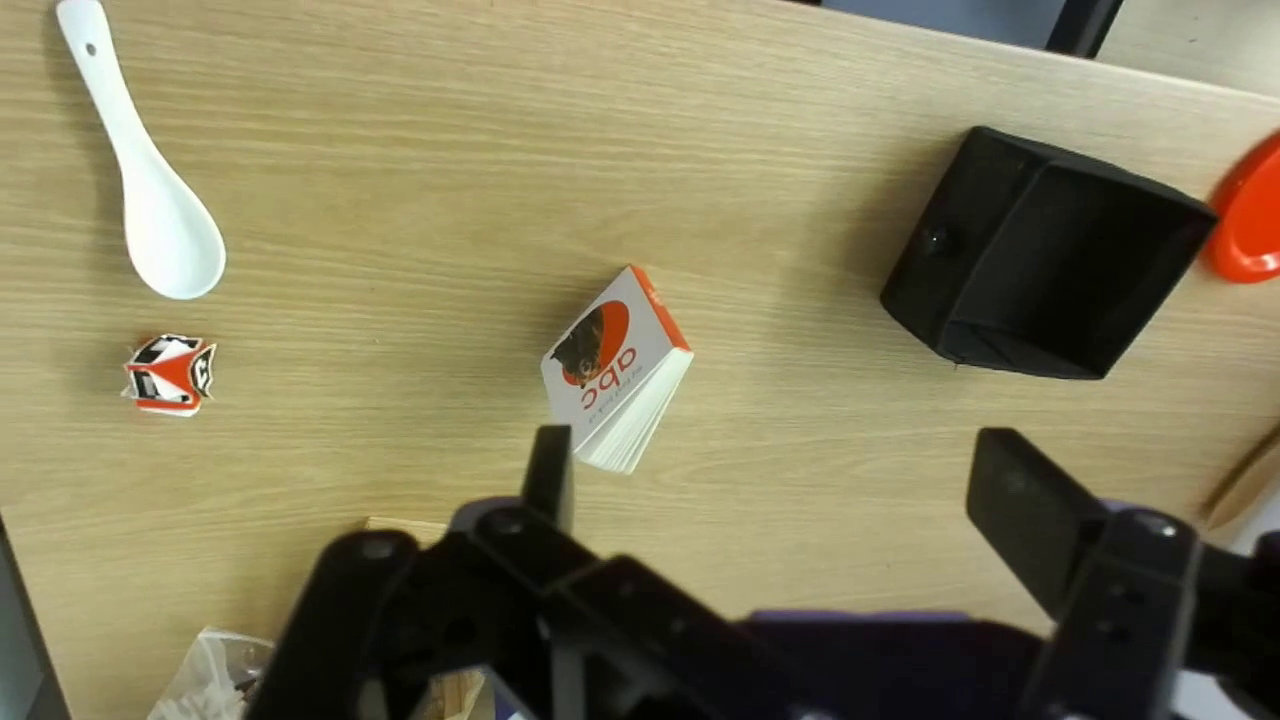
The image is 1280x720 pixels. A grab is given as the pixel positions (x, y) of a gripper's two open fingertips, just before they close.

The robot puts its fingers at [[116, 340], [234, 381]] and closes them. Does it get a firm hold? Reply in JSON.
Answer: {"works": true}

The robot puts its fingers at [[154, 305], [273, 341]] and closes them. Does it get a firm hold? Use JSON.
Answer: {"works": false, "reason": "misses"}

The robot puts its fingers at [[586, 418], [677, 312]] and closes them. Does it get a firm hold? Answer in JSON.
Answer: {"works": false, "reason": "finger_hits_object"}

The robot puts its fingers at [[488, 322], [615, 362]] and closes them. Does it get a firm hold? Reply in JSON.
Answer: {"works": false, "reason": "finger_hits_object"}

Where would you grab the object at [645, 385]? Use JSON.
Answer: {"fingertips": [[565, 417], [689, 326]]}

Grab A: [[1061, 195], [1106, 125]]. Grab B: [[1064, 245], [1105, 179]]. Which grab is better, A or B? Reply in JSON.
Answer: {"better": "A", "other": "too_narrow"}

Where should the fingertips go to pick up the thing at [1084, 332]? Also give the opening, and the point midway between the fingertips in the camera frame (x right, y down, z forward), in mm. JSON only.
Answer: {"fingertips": [[957, 374], [997, 313]], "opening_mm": 53, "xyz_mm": [245, -14, 533]}

